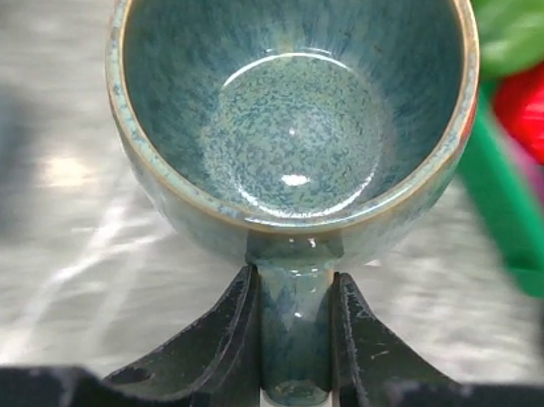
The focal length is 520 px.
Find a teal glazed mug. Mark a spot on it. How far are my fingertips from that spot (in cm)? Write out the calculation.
Where the fingertips would meet: pixel (303, 282), depth ≈ 14.9 cm
Teal glazed mug: pixel (293, 72), depth ≈ 16.9 cm
Forward = object depth - fingertip depth = 16.9 - 14.9 = 2.0 cm
Right of the fingertips ≈ -0.4 cm
Down from the fingertips ≈ -6.6 cm
Total distance = √(forward² + right² + down²) = √(2.0² + (-0.4)² + (-6.6)²) = 6.9 cm
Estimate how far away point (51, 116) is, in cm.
25.3
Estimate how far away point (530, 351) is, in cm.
38.0
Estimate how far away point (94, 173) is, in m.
0.26
